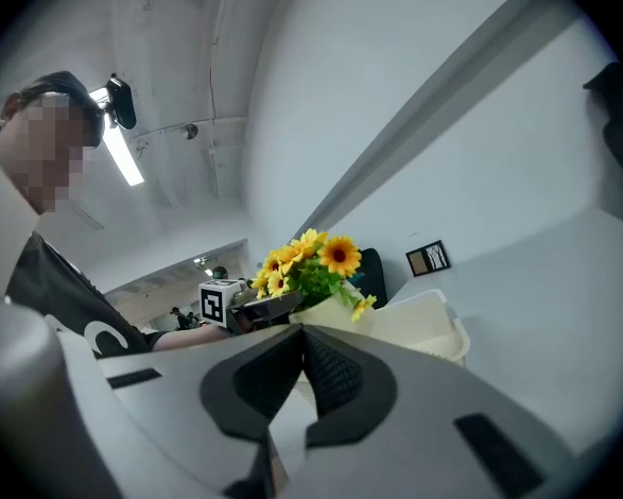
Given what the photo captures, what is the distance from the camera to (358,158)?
2.419ft

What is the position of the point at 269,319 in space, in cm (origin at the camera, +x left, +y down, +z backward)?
(5.7, 9.4, -20.3)

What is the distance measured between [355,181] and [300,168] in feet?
1.420

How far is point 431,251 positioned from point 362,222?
1.538 feet

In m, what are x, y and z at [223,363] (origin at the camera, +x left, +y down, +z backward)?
(0.040, 0.051, -0.058)

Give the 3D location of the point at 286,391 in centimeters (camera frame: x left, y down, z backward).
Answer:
(1.6, 9.2, -8.3)

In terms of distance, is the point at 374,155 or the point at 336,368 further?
the point at 374,155

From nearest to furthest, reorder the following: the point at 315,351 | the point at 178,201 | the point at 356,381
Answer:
1. the point at 356,381
2. the point at 315,351
3. the point at 178,201

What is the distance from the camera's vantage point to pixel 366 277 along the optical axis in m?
0.964

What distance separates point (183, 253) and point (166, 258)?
29.6 centimetres

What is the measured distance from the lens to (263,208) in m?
2.005

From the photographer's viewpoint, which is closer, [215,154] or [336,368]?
[336,368]

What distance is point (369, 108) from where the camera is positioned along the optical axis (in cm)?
56.2

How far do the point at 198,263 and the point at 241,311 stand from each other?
16.055ft

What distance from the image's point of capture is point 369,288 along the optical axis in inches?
37.42

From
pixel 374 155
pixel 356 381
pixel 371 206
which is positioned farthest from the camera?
pixel 371 206

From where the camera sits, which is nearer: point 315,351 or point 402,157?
point 315,351

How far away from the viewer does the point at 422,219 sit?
2.356ft

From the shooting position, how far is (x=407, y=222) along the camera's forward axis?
795mm

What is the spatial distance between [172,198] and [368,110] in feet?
9.892

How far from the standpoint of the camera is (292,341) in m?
0.092

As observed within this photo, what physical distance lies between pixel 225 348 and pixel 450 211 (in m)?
0.890

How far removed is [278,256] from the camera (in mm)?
198
